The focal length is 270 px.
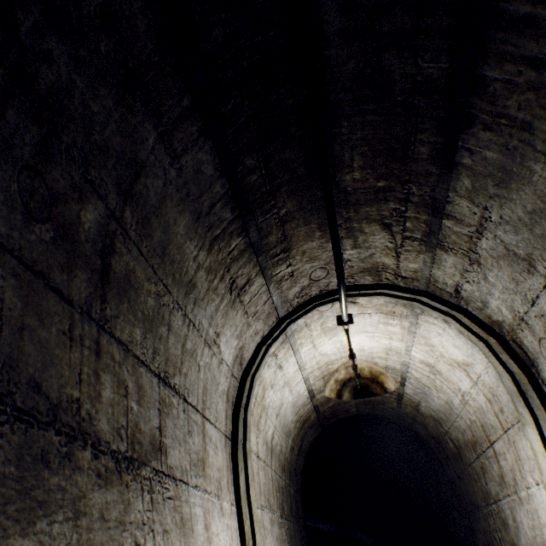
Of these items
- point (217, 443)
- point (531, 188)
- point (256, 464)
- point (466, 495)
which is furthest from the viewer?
point (466, 495)

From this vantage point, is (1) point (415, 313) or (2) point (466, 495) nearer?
(1) point (415, 313)

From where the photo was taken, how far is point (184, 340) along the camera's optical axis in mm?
1199

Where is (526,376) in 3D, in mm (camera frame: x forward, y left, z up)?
(1382, -1285, -525)

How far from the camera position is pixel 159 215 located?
98 centimetres

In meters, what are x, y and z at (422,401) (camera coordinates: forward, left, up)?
(2.57, -1.41, -1.21)

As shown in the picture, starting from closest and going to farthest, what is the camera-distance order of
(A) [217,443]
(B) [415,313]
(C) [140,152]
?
(C) [140,152] < (A) [217,443] < (B) [415,313]

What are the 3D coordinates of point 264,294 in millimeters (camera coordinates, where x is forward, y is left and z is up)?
(1533, 50, -122)

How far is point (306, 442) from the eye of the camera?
10.3 feet

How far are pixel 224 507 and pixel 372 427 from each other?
14.7 feet

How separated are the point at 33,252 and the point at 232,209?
69 cm

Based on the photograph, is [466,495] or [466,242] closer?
[466,242]

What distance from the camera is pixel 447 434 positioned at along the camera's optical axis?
258 cm

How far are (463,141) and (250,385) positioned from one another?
161 cm

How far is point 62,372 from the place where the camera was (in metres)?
0.69

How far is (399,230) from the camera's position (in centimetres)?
136

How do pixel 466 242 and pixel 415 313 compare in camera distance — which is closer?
pixel 466 242

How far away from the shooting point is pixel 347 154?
114 cm

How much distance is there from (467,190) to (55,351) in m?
1.51

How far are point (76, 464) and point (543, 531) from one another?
2.54 meters

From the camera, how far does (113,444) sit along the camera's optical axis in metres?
0.80

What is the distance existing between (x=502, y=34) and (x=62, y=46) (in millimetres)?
1192

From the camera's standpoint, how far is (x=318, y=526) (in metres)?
5.77
